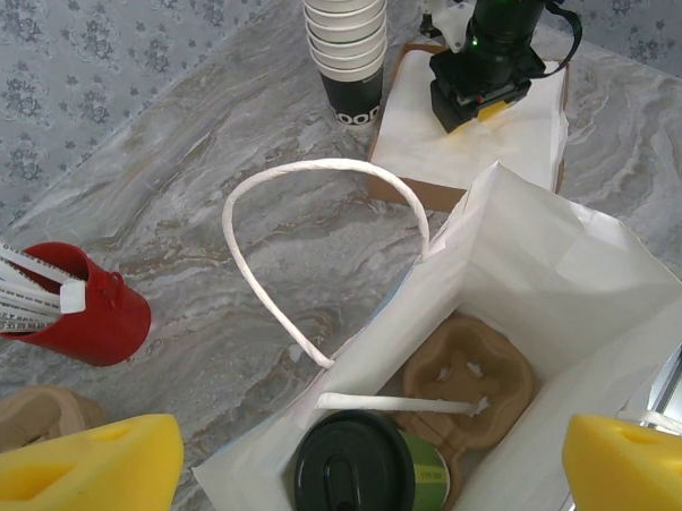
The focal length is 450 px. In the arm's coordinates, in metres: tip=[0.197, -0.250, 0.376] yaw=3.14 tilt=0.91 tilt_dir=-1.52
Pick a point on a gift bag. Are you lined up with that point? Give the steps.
Gift bag: at (531, 263)
Spot straight below the gripper: (397, 474)
Offset right in the image ~ 0.090 m
Offset up in the image ~ 0.119 m
Image right, in the arm's axes = (cos(yaw), sin(yaw)) = (cos(3.14), sin(3.14)) = (-1.000, 0.002)
Image up, in the arm's axes = (-sin(yaw), cos(yaw)) = (-0.002, -1.000)
Move = offset right * image right + offset up * image up = 0.090 * (-1.000, 0.002) + 0.119 * (-0.002, -1.000) = (-0.090, -0.119) m
New position = tip + move = (0.197, -0.250) + (-0.090, -0.119) = (0.107, -0.369) m
Distance to move = sqrt((-0.090)**2 + (-0.119)**2) = 0.149 m
Lined up (within 0.02 m)? 0.149 >= 0.02, so no
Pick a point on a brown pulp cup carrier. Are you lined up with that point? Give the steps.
Brown pulp cup carrier: at (466, 363)
Spot straight below the gripper: (397, 474)
Offset right in the image ~ 0.070 m
Offset up in the image ~ 0.109 m
Image right, in the arm's axes = (cos(yaw), sin(yaw)) = (cos(3.14), sin(3.14)) = (-1.000, 0.002)
Image up, in the arm's axes = (-sin(yaw), cos(yaw)) = (-0.002, -1.000)
Move = offset right * image right + offset up * image up = 0.070 * (-1.000, 0.002) + 0.109 * (-0.002, -1.000) = (-0.070, -0.109) m
New position = tip + move = (0.197, -0.250) + (-0.070, -0.109) = (0.127, -0.359) m
Distance to move = sqrt((-0.070)**2 + (-0.109)**2) = 0.130 m
Lined up (within 0.02 m)? 0.130 >= 0.02, so no
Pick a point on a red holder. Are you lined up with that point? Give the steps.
Red holder: at (101, 334)
Spot straight below the gripper: (397, 474)
Offset right in the image ~ -0.287 m
Offset up in the image ~ 0.129 m
Image right, in the arm's axes = (cos(yaw), sin(yaw)) = (cos(3.14), sin(3.14)) = (-1.000, 0.002)
Image up, in the arm's axes = (-sin(yaw), cos(yaw)) = (-0.002, -1.000)
Move = offset right * image right + offset up * image up = -0.287 * (-1.000, 0.002) + 0.129 * (-0.002, -1.000) = (0.287, -0.130) m
New position = tip + move = (0.197, -0.250) + (0.287, -0.130) = (0.484, -0.380) m
Distance to move = sqrt(0.287**2 + (-0.130)**2) = 0.315 m
Lined up (within 0.02 m)? 0.315 >= 0.02, so no
